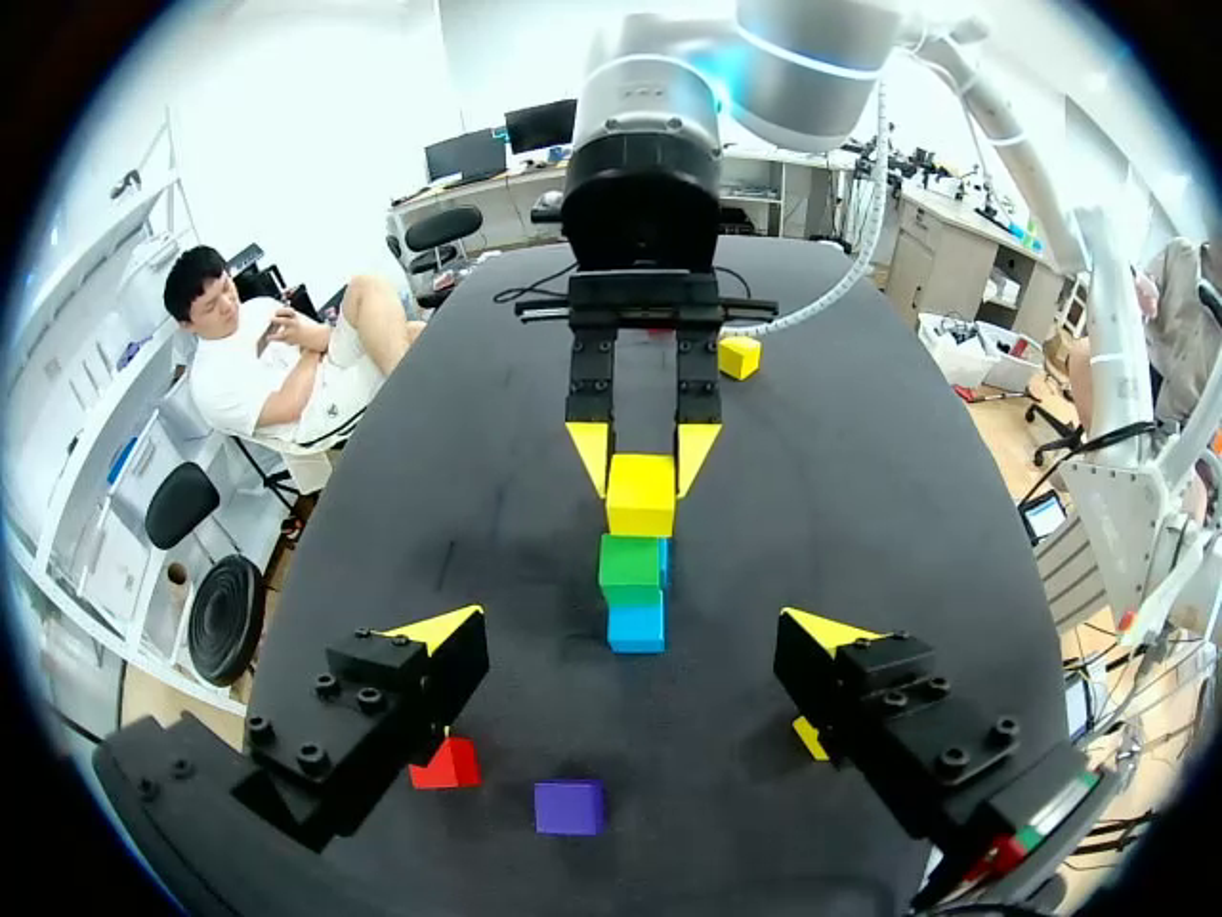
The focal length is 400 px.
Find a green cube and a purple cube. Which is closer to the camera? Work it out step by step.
Green cube: at (631, 562), depth ~ 20.1 cm
Purple cube: at (566, 807), depth ~ 14.4 cm
Compare the depths: 14.4 < 20.1
Answer: purple cube
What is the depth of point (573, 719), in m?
0.20
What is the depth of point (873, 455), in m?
0.30
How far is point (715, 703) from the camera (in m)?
0.20
